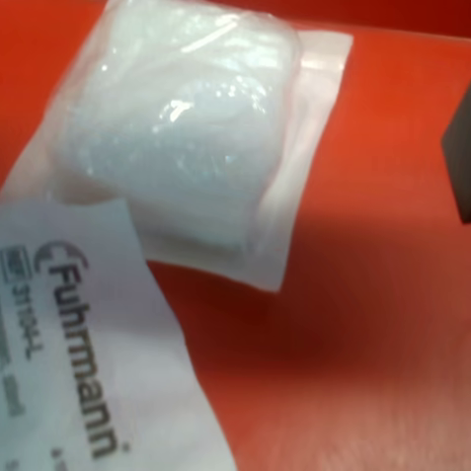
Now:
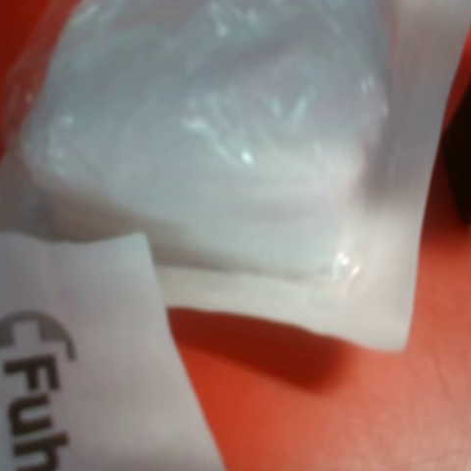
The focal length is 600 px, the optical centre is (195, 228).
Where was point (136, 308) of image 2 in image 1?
[123, 242]
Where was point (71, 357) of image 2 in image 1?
[86, 266]
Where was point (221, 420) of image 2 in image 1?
[178, 317]
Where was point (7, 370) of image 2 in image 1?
[50, 272]
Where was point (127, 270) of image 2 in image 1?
[116, 220]
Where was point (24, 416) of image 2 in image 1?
[63, 295]
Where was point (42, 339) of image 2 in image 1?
[68, 256]
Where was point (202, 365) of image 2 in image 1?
[165, 286]
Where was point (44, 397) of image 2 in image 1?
[73, 286]
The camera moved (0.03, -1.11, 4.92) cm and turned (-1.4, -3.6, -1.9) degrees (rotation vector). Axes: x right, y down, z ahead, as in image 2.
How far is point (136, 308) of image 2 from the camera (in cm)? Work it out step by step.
Same point in image 1: (123, 242)
Lens distortion: small
Without the rotation = (123, 242) rotated by (1.4, 3.6, 1.9) degrees = (161, 226)
Shift in y = 226 - 308 = -82 px
Pixels from centre = 226 - 228 = -2 px
Depth = (focal length · move down - pixels from centre · move ahead) / shift = (600 · (-1.11) - (-2) · 4.92) / (-82) = (-666 - (-9.84)) / (-82) = -656.16 / (-82) = 8.0 cm
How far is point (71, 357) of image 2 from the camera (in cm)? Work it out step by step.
Same point in image 1: (86, 266)
Lens distortion: small
Without the rotation = (86, 266) rotated by (1.4, 3.6, 1.9) degrees = (124, 248)
Shift in y = 248 - 357 = -109 px
Pixels from centre = 248 - 228 = 20 px
Depth = (focal length · move down - pixels from centre · move ahead) / shift = (600 · (-1.11) - 20 · 4.92) / (-109) = (-666 - 98.4) / (-109) = -764.4 / (-109) = 7.0 cm
